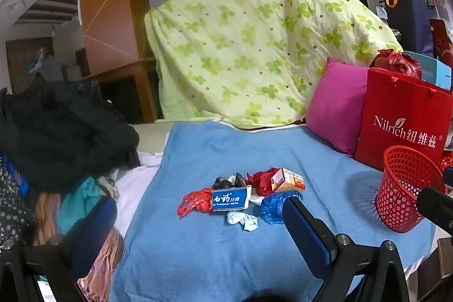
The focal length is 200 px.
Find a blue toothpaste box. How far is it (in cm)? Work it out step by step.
Location: (231, 198)
Opposite edges: (212, 200), (250, 197)
Apparent size = √((250 − 212)² + (200 − 197)²) = 38 px
True size ≈ 9.0 cm
Distance = focal length × true size ÷ apparent size = 200 × 9.0 ÷ 38 = 47.4 cm
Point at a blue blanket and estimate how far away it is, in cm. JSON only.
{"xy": [195, 264], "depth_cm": 35.1}
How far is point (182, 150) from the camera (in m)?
0.811
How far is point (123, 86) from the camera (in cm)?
107.5
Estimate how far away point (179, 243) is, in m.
0.409
